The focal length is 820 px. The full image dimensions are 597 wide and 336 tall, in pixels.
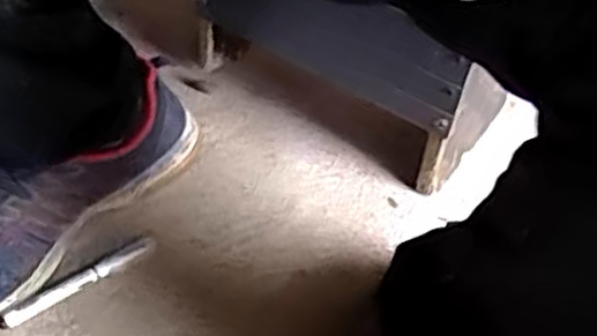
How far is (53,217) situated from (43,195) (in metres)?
0.022

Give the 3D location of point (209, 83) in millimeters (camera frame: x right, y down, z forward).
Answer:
(-84, -80, 780)

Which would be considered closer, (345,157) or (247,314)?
(247,314)

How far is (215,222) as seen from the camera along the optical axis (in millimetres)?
688

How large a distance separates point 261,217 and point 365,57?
0.160m

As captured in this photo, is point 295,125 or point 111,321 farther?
point 295,125

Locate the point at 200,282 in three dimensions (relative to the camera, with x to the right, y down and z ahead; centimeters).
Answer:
(-7.8, 9.1, 65.2)

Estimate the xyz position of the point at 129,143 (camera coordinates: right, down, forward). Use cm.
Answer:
(-13.0, -1.9, 63.2)

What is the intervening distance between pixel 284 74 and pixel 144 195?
0.639 ft

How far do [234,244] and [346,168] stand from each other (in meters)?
0.126

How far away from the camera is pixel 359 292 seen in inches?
25.54

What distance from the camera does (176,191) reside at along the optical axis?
70.1cm

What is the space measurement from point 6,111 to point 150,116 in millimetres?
150

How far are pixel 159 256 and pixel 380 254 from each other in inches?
7.09

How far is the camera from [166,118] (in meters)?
0.667

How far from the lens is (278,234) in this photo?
684mm

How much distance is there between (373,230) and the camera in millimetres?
690

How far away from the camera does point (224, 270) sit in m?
0.660

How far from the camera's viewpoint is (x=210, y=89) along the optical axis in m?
0.778

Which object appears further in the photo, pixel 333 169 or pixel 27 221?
pixel 333 169

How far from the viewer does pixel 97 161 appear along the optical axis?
24.19 inches
